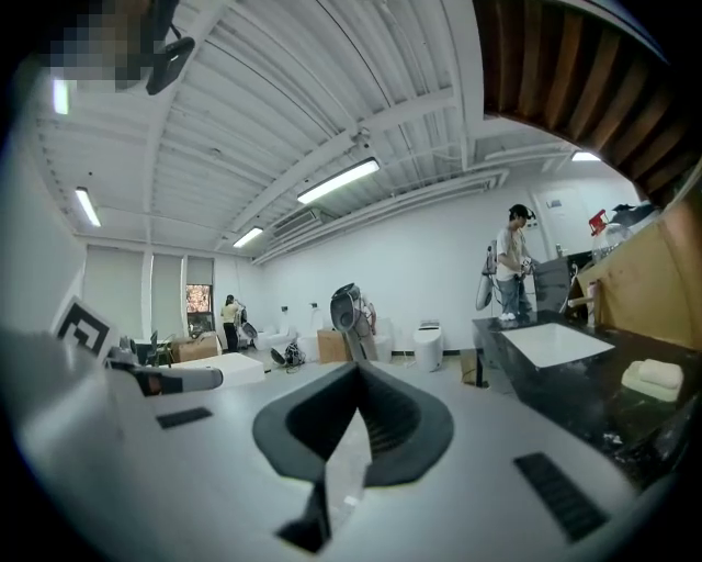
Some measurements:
Question: Distance of pixel x=215, y=371 from the lens? (Unit: cm) Return JSON.
Answer: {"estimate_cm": 14}

Question: Checking: how far is pixel x=434, y=217 from my camera right now? (Unit: cm) Return JSON.
Answer: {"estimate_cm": 257}

Question: How much extra depth does pixel x=242, y=351 have over pixel x=442, y=300? (Unit: cm) Return JSON.
Answer: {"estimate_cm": 98}

Question: Give me the depth of pixel x=296, y=237. (Unit: cm) Return JSON.
Answer: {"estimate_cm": 356}

